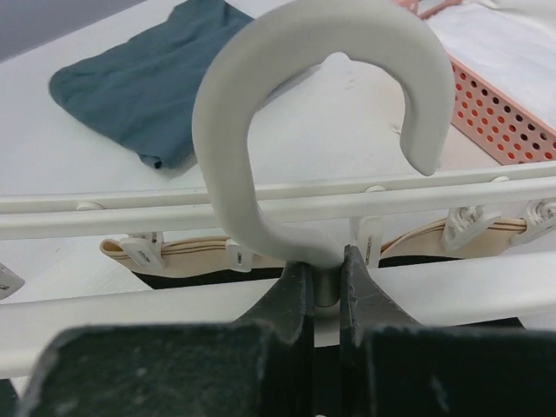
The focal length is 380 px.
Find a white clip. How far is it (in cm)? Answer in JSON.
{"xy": [141, 245], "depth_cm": 18.6}
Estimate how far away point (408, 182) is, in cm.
19.9
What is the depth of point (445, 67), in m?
0.084
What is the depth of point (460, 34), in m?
0.437
